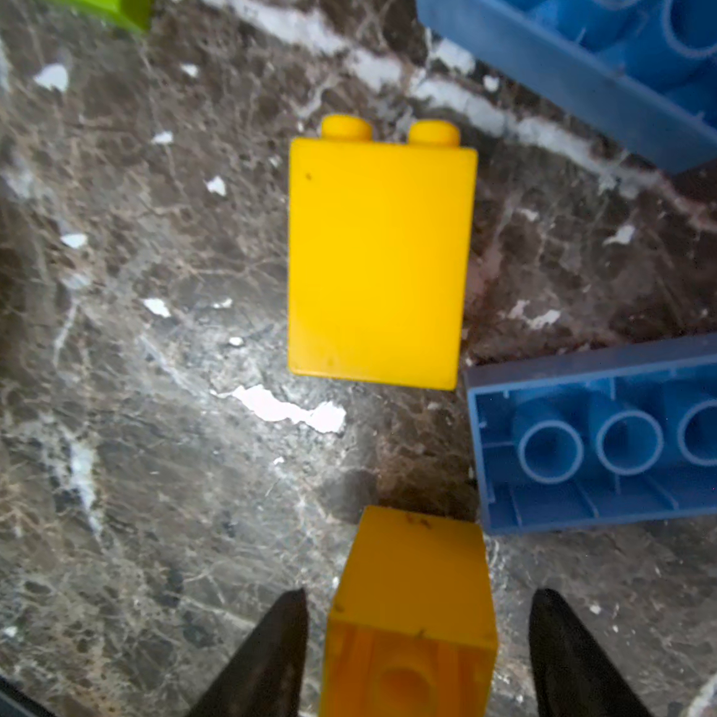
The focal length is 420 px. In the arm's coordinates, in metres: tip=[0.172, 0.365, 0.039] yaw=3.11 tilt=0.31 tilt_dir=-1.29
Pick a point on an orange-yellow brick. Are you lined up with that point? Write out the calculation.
Orange-yellow brick: pixel (408, 638)
Spot straight below the gripper: (411, 611)
Error right in the picture ~ 0.001 m
Error up in the picture ~ 0.007 m, after correcting for the viewing angle (in raw pixels, the point is below the landing spot)
Picture right, in the arm's axes = (cos(yaw), sin(yaw)) = (cos(3.11), sin(3.11)) = (-1.000, 0.032)
Picture up, in the arm's axes = (-sin(yaw), cos(yaw)) = (-0.032, -1.000)
Move = error right * picture right + error up * picture up = 0.001 * (-1.000, 0.032) + 0.007 * (-0.032, -1.000) = (-0.001, -0.007) m
Target = tip + move = (0.172, 0.365) + (-0.001, -0.007) = (0.171, 0.358) m
Distance to move = sqrt((-0.001)**2 + (-0.007)**2) = 0.007 m
Lined up (within 0.02 m)? 0.007 < 0.02, so yes
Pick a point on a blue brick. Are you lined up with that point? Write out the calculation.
Blue brick: pixel (635, 432)
Spot straight below the gripper: (411, 611)
Error right in the picture ~ 0.048 m
Error up in the picture ~ 0.039 m
Picture right, in the arm's axes = (cos(yaw), sin(yaw)) = (cos(3.11), sin(3.11)) = (-1.000, 0.032)
Picture up, in the arm's axes = (-sin(yaw), cos(yaw)) = (-0.032, -1.000)
Move = error right * picture right + error up * picture up = 0.048 * (-1.000, 0.032) + 0.039 * (-0.032, -1.000) = (-0.049, -0.037) m
Target = tip + move = (0.172, 0.365) + (-0.049, -0.037) = (0.123, 0.328) m
Distance to move = sqrt((-0.049)**2 + (-0.037)**2) = 0.061 m
Lined up (within 0.02 m)? 0.061 >= 0.02, so no
